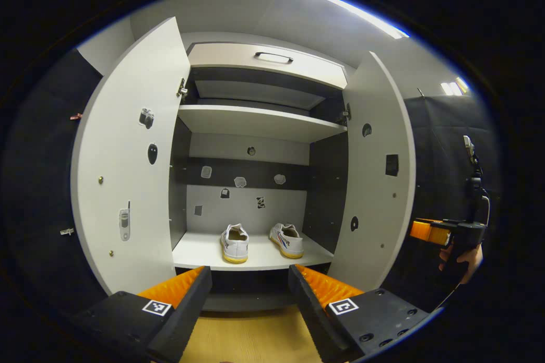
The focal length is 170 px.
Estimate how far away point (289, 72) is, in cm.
38.2
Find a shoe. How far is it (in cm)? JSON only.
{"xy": [234, 251], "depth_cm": 41.8}
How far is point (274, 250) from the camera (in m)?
0.508
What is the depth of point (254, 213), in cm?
67.0
